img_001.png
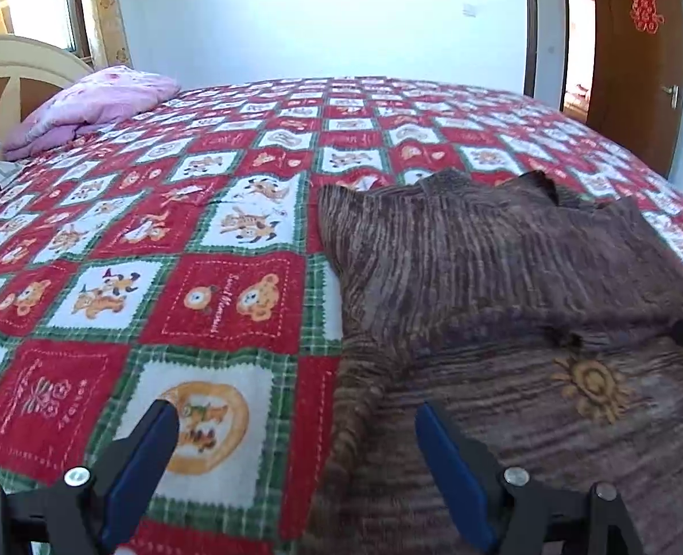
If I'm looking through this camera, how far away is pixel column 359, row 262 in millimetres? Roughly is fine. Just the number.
207

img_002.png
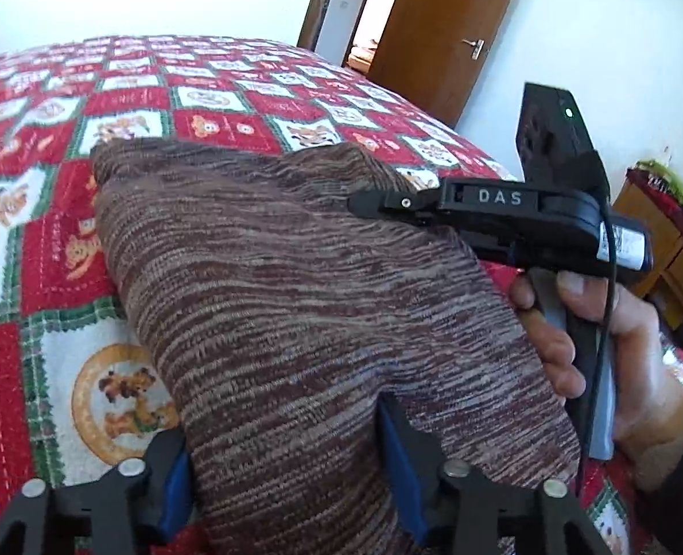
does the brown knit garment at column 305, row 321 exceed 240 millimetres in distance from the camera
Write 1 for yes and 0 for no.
0

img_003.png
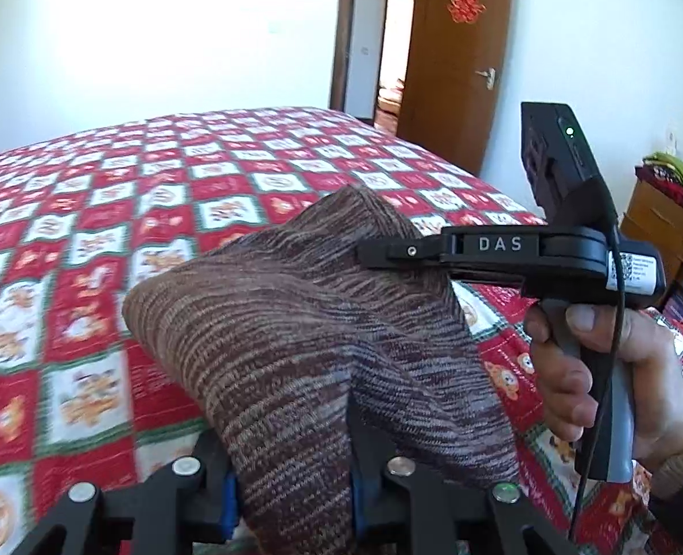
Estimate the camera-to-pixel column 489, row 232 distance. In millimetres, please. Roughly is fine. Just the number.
151

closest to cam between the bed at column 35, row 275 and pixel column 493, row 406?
pixel column 493, row 406

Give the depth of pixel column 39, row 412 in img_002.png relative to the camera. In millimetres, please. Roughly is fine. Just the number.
81

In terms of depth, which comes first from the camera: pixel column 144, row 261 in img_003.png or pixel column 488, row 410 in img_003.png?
pixel column 488, row 410 in img_003.png

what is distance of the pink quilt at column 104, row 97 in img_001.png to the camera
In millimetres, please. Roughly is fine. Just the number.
736

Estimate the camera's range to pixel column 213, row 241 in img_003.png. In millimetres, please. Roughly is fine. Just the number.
369

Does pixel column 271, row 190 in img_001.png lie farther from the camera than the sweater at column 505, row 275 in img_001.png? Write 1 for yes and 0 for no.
1

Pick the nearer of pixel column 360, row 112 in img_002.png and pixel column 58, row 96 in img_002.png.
pixel column 58, row 96 in img_002.png

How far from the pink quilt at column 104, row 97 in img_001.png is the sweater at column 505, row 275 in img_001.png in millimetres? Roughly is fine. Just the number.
1065

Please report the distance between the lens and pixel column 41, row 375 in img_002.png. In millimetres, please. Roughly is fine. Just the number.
90

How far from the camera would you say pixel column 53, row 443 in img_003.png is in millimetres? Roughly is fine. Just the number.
153

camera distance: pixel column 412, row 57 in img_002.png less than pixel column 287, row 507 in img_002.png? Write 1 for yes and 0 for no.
0

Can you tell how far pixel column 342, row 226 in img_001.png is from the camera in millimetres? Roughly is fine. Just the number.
240

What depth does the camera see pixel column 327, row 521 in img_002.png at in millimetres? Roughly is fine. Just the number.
80

